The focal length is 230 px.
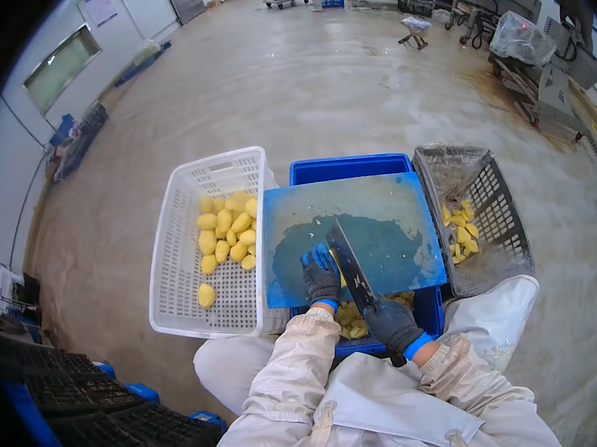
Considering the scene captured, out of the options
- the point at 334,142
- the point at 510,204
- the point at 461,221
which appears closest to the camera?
the point at 510,204

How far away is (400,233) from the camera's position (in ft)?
1.840

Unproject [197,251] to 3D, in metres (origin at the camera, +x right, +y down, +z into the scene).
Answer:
(-0.439, 0.113, 0.919)

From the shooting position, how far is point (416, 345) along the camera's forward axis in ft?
0.943

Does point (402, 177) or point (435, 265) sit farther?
point (402, 177)

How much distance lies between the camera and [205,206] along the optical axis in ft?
3.128

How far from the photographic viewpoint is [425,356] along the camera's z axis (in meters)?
0.268

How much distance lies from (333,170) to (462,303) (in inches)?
21.43

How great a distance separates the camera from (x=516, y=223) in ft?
1.692

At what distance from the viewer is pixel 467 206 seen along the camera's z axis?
0.786 meters

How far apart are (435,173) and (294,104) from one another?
1011 millimetres

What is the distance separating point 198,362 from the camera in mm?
363

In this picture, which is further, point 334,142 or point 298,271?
point 334,142

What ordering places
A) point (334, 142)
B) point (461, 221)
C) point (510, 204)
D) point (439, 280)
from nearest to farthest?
point (439, 280)
point (510, 204)
point (461, 221)
point (334, 142)

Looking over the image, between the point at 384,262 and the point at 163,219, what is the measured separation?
2.388 feet

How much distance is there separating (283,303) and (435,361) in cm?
37.8

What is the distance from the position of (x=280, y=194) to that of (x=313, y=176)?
13.1 cm

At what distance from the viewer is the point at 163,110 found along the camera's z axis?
5.457 feet

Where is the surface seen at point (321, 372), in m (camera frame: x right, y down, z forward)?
(0.032, 0.246, 0.321)

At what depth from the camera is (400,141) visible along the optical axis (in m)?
1.068

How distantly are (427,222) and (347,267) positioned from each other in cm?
28.7

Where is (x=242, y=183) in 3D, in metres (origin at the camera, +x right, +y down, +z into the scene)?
(-0.231, -0.165, 0.917)

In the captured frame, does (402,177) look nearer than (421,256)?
No
